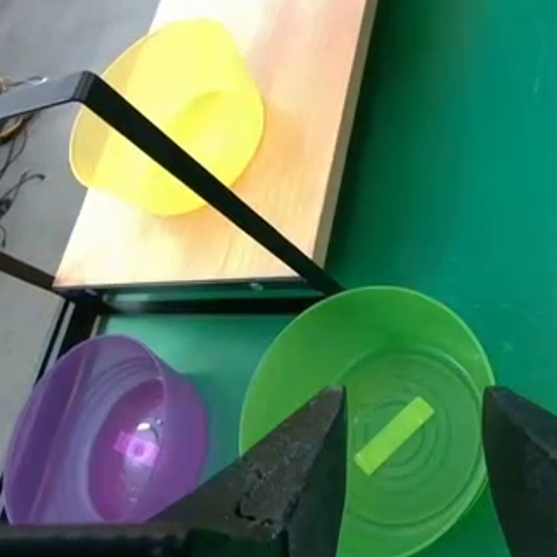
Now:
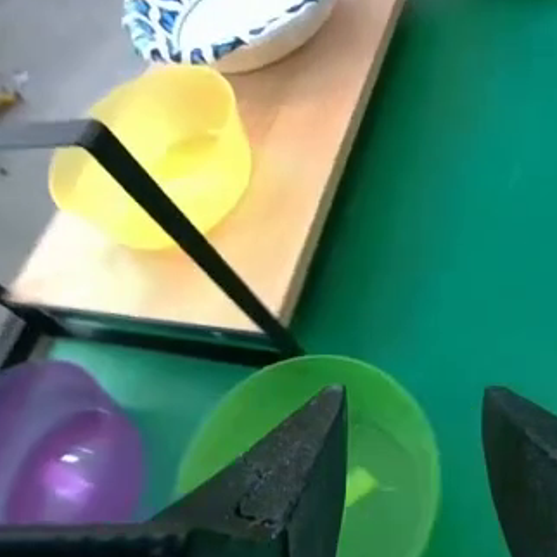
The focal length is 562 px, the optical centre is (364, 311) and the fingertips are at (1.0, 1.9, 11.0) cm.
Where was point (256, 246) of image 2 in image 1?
[280, 192]
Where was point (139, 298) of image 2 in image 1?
[176, 263]
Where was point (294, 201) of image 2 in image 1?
[312, 140]
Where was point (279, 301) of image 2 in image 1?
[311, 242]
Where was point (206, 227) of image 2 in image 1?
[229, 180]
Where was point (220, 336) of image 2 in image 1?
[259, 287]
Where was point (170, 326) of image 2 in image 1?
[209, 284]
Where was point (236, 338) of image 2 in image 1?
[274, 286]
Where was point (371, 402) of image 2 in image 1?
[415, 328]
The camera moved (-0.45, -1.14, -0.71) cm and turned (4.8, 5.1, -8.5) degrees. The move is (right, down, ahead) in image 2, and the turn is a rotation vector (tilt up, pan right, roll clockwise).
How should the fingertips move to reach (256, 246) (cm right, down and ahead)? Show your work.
Same point in image 1: (280, 192)
Lens distortion: small
With the camera's turn undone = (280, 192) rotated by (-4.8, -5.1, 8.5) degrees = (245, 224)
Shift in y = 224 - 246 = -22 px
Pixels from centre = 224 - 311 = -87 px
Depth = (focal length * move down - pixels from centre * move ahead) / shift = (562 * (-1.14) - (-87) * (-0.71)) / (-22) = (-640.68 - 61.77) / (-22) = -702.45 / (-22) = 31.9 cm
Right of the camera = (x - centre x) * depth / focal length = (256 - 364) * 31.9 / 562 = -6.1 cm
Down from the camera = (y - centre y) * depth / focal length = (246 - 311) * 31.9 / 562 = -3.7 cm
Offset = (right, down, depth) - fingertips = (-6.1, -3.7, 31.9) - (1.0, 1.9, 11.0) = (-7.1, -5.6, 20.9) cm
If I closed now, would that point be between the fingertips? no
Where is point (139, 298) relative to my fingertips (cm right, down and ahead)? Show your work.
Same point in image 1: (176, 263)
Lens distortion: small
With the camera's turn undone = (176, 263) rotated by (-4.8, -5.1, 8.5) degrees = (126, 277)
Shift in y = 277 - 298 = -21 px
Pixels from centre = 277 - 311 = -34 px
Depth = (focal length * move down - pixels from centre * move ahead) / shift = (562 * (-1.14) - (-34) * (-0.71)) / (-21) = (-640.68 - 24.14) / (-21) = -664.82 / (-21) = 31.7 cm
Right of the camera = (x - centre x) * depth / focal length = (139 - 364) * 31.7 / 562 = -12.7 cm
Down from the camera = (y - centre y) * depth / focal length = (298 - 311) * 31.7 / 562 = -0.7 cm
Offset = (right, down, depth) - fingertips = (-12.7, -0.7, 31.7) - (1.0, 1.9, 11.0) = (-13.7, -2.6, 20.7) cm
If I closed now, would that point be between the fingertips? no
